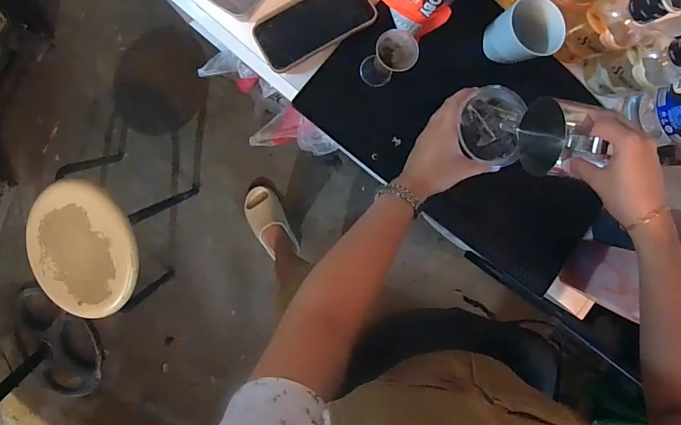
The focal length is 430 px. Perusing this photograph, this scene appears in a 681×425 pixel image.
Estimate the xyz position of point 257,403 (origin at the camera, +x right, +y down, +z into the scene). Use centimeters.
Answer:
(-6.1, 13.3, 27.7)

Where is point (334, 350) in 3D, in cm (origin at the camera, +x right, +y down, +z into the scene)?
(-0.8, 11.8, 35.6)

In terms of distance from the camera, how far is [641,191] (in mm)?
284

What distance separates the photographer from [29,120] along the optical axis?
115.6cm

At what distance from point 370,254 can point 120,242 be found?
0.622 m

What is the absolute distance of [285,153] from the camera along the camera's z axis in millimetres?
1292

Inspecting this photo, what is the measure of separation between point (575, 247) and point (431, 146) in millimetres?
302

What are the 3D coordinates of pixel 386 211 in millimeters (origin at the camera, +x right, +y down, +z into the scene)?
(47, -1, 441)

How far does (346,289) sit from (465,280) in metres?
1.042

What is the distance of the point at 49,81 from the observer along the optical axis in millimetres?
1149

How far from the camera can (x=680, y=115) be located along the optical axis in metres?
0.398

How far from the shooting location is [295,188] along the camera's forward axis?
4.169ft

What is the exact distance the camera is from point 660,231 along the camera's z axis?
0.909 ft

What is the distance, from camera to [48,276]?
31.64 inches

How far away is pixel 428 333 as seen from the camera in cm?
48.5
